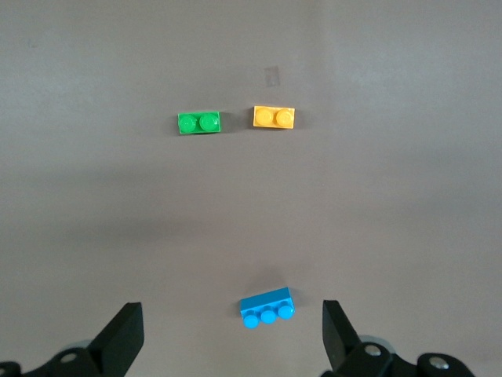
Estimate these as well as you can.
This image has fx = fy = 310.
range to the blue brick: 21.2 inches.
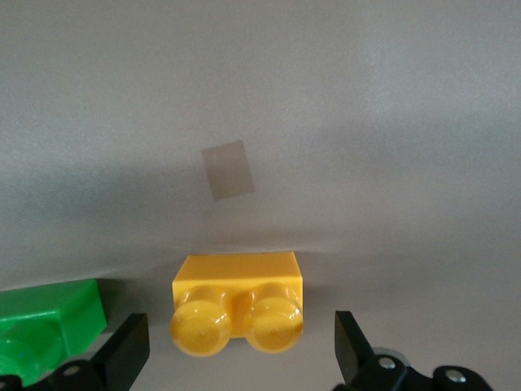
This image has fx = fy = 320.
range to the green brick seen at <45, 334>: 5.6 inches.
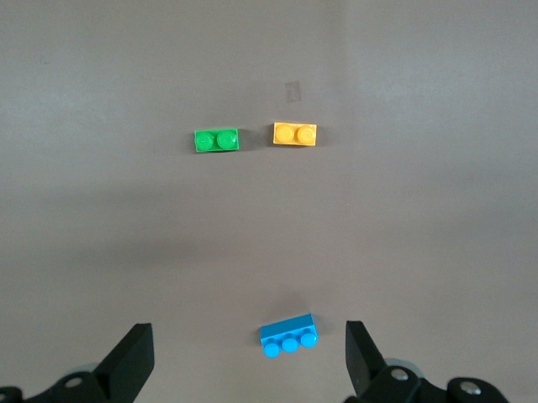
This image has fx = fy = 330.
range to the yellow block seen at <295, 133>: 18.7 inches.
